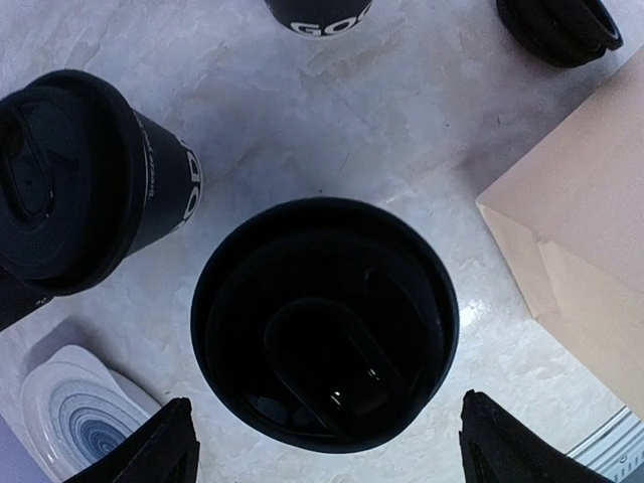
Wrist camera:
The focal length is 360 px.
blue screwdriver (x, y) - No blue screwdriver in this image.
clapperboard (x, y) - Not in frame.
